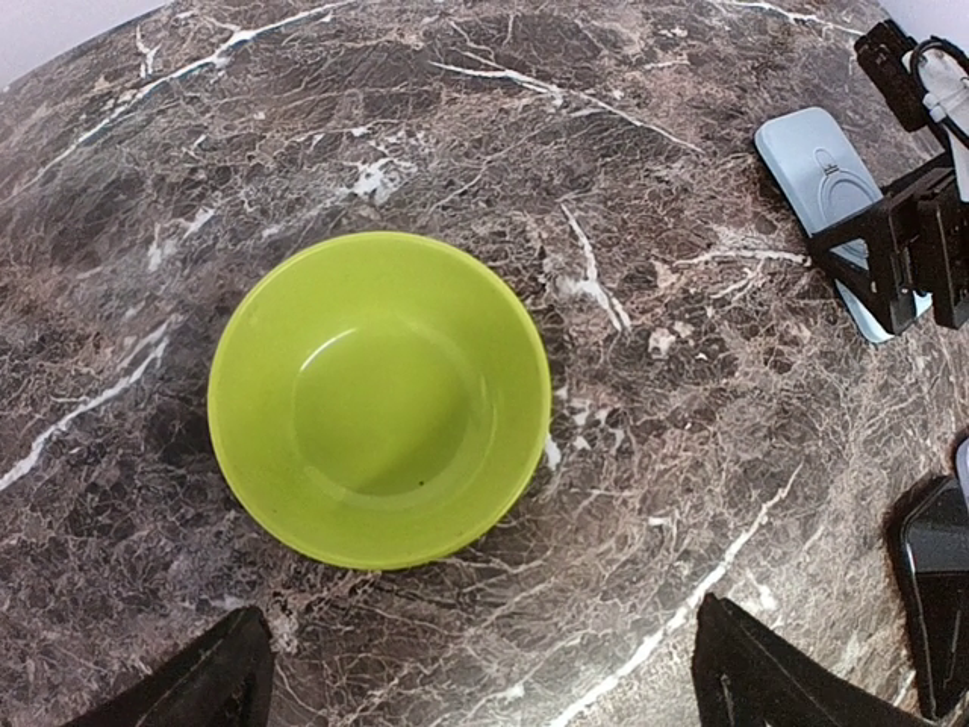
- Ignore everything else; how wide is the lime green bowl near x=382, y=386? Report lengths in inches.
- Maybe 4.4 in.
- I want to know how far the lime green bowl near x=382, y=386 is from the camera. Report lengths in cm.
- It's 20.1 cm away.
